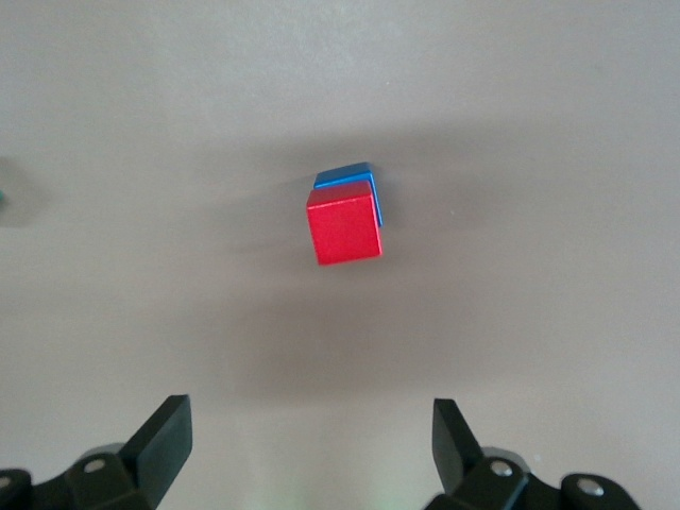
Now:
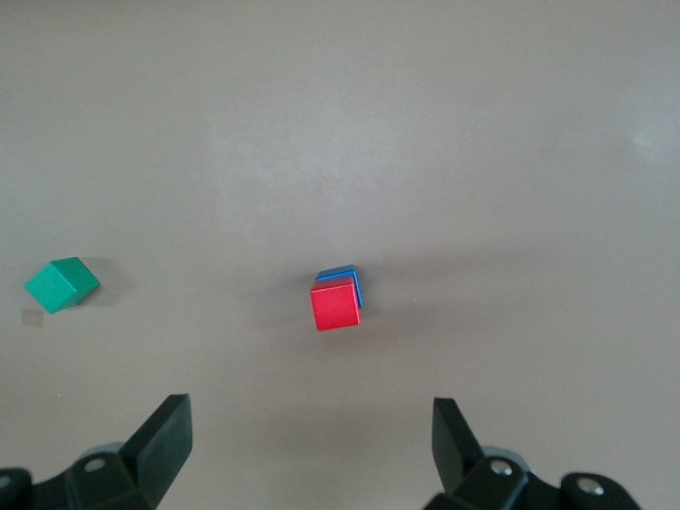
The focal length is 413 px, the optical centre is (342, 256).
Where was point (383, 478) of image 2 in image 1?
[399, 424]
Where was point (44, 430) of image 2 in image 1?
out of view
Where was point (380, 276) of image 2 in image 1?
[406, 180]
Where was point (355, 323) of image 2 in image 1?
[375, 254]
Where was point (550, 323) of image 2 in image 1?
[635, 243]
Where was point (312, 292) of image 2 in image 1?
[310, 209]
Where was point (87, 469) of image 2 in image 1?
on the gripper
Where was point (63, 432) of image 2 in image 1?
[1, 381]
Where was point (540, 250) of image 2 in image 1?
[641, 139]
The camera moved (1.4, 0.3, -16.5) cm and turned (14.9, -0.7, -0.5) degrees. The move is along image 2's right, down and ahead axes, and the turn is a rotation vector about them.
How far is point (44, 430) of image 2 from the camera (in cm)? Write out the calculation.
In image 1: out of view, so can't triangulate
Depth ≈ 59.1 cm
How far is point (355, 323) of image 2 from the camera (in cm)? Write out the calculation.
In image 1: (375, 254)
Lens distortion: small
Corrected for the turn = (375, 254) rotated by (-14.9, 0.7, 0.5) degrees = (381, 364)
Shift in y = 364 − 323 = 41 px
Pixels from centre = 364 − 256 = 108 px
Depth = (focal length × move down − pixels from centre × move ahead) / shift = (413 × 0.3 − 108 × (-16.5)) / 41 = (123.9 − (-1782)) / 41 = 1905.9 / 41 = 46.5 cm
